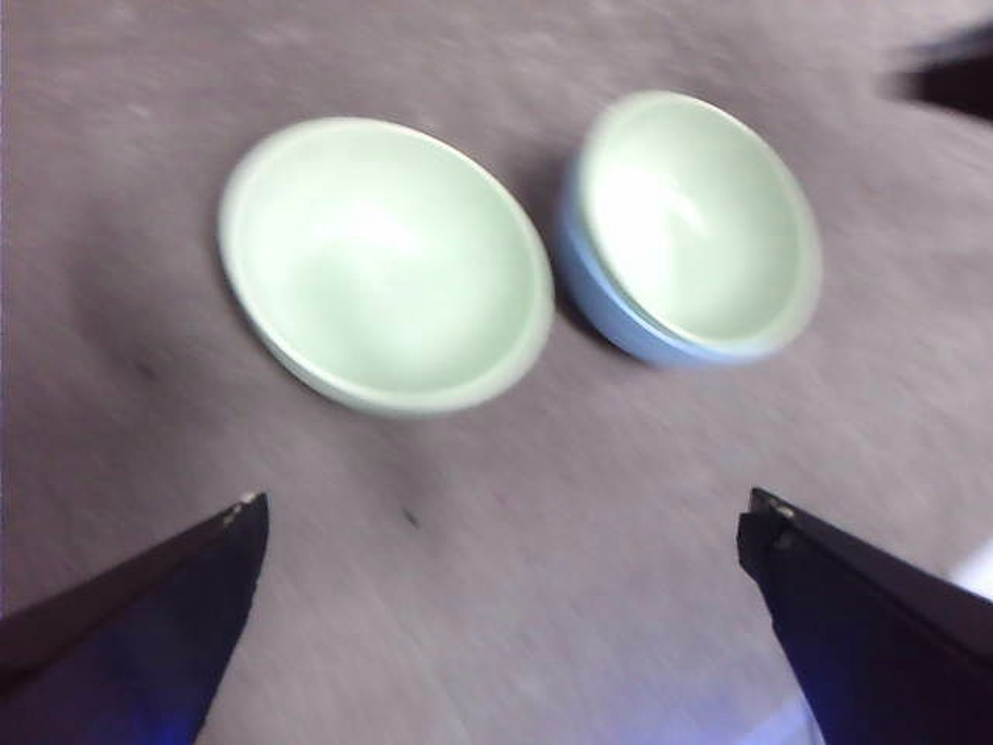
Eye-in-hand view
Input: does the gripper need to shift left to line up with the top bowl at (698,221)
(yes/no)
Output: no
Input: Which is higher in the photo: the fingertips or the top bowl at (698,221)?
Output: the top bowl at (698,221)
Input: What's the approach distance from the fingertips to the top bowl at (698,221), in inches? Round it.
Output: 12 in
